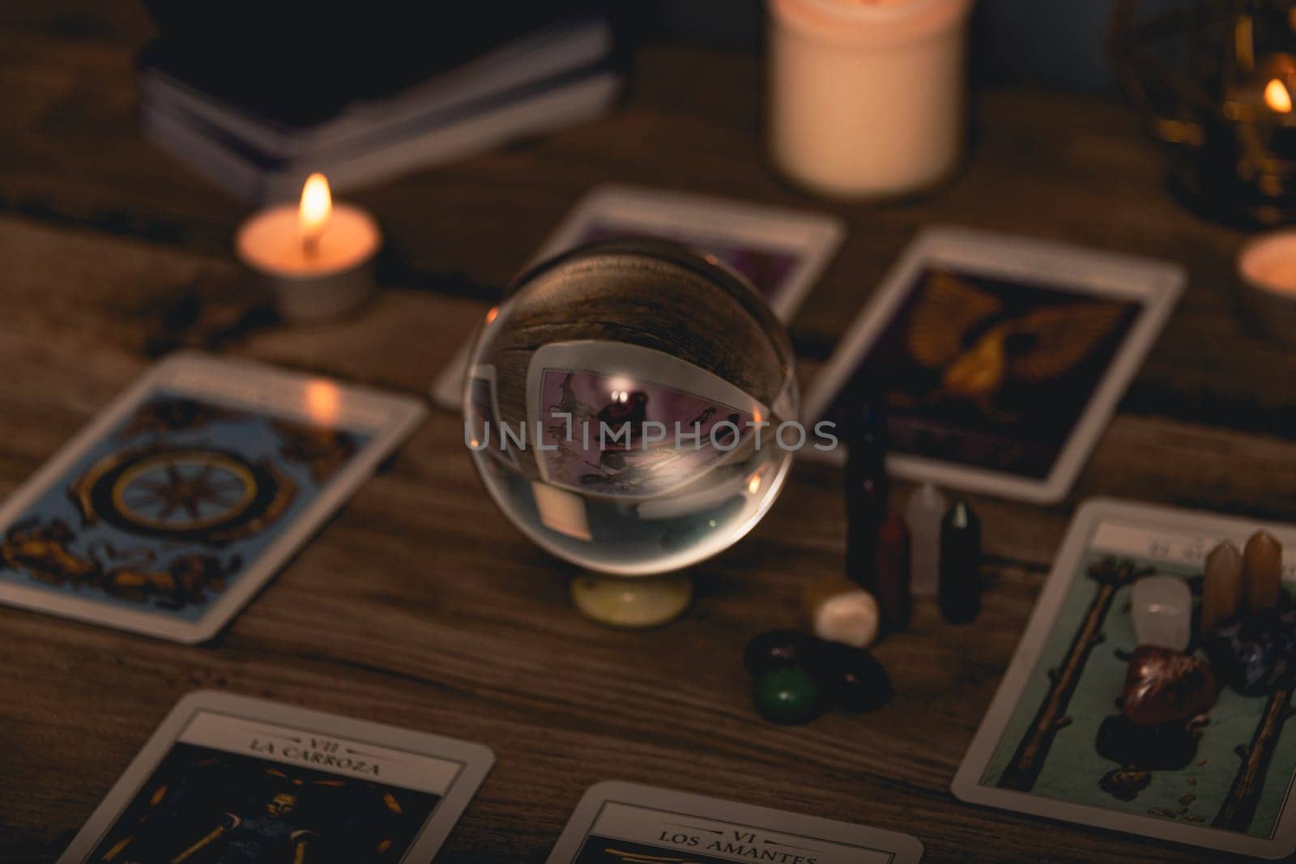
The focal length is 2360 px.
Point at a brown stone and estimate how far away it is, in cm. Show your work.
Location: (1221, 587)
Opposite edges: (1209, 634), (1230, 540)
Apparent size = sqrt((1230 - 1209)^2 + (634 - 540)^2) = 96 px
True size: about 2.1 cm
Depth = focal length * true size / apparent size = 2360 * 2.1 / 96 = 51.6 cm
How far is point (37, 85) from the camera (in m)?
0.76
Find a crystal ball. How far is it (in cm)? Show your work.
Location: (633, 407)
Opposite edges: (475, 345), (788, 466)
Apparent size = sqrt((788 - 475)^2 + (466 - 345)^2) = 336 px
True size: about 7.2 cm
Depth = focal length * true size / apparent size = 2360 * 7.2 / 336 = 50.6 cm
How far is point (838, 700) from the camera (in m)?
0.52
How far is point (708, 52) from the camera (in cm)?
76.7
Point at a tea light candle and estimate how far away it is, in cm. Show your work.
Location: (313, 253)
Opposite edges: (250, 218), (373, 287)
Apparent size = sqrt((373 - 250)^2 + (287 - 218)^2) = 141 px
True size: about 3.8 cm
Depth = focal length * true size / apparent size = 2360 * 3.8 / 141 = 63.6 cm
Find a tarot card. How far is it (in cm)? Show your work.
Location: (704, 228)
Opposite edges: (447, 364), (836, 220)
Apparent size = sqrt((836 - 447)^2 + (364 - 220)^2) = 415 px
True size: about 11.8 cm
Depth = focal length * true size / apparent size = 2360 * 11.8 / 415 = 67.1 cm
